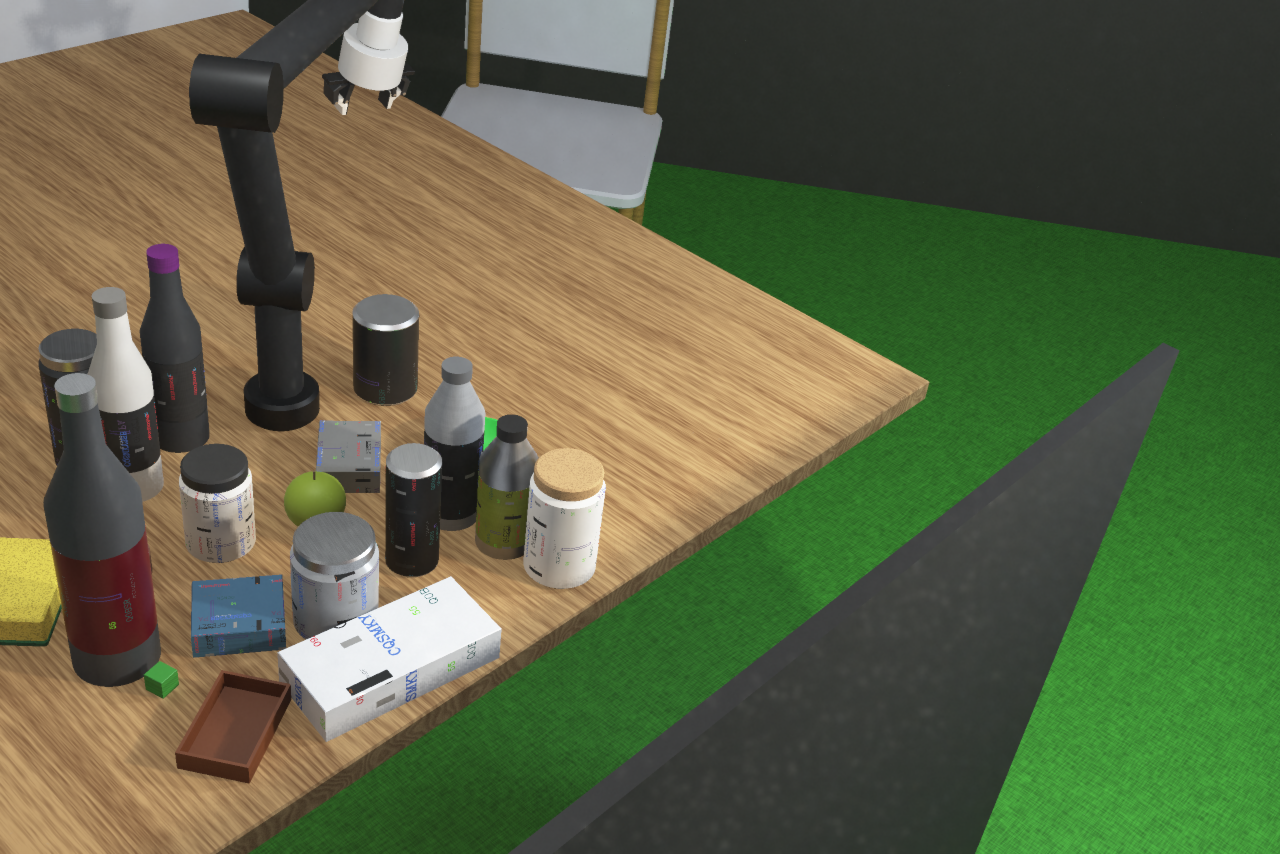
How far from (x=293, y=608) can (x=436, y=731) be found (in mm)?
902

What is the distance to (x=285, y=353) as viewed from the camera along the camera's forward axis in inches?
59.82

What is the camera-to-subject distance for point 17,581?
4.230 feet

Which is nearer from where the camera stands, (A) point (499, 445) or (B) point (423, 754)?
(A) point (499, 445)

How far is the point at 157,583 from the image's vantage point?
1.35 meters

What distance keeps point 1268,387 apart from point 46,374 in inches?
108.32

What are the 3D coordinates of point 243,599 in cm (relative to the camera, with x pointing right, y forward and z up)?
(-36.9, 131.1, -16.1)

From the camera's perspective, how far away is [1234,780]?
7.415ft

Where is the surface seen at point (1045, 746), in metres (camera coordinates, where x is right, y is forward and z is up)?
(0.655, 2.273, -0.516)

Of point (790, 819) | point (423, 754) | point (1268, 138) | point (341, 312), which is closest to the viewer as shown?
point (790, 819)

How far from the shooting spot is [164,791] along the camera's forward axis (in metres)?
1.16

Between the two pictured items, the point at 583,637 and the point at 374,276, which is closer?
the point at 374,276

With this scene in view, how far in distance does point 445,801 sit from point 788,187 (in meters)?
2.22

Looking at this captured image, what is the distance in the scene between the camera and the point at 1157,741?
2.31 m

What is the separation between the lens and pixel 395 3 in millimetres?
1758

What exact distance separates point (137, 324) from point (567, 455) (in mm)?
643

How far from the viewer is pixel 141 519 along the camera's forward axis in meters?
1.18
